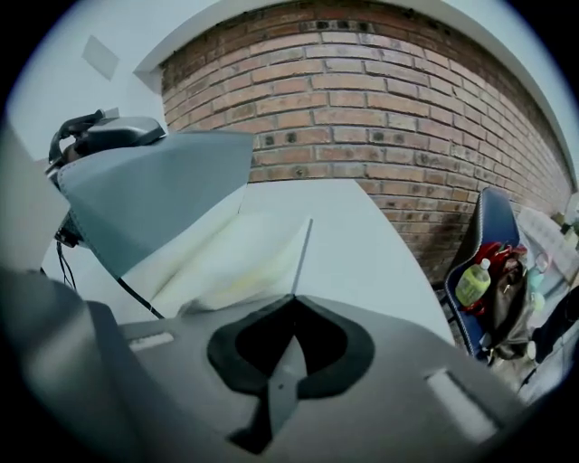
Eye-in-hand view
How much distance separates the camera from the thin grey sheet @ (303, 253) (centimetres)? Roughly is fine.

Roughly 17 centimetres.

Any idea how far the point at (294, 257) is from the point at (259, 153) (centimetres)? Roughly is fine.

Roughly 45 centimetres in a straight line.

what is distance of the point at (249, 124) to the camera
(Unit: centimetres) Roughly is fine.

It's 41 centimetres away.

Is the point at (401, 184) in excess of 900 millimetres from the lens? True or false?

False

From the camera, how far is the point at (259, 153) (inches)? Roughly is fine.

The point at (259, 153) sits about 18 inches away.

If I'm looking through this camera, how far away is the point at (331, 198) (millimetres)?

The camera is 314 millimetres from the point at (331, 198).

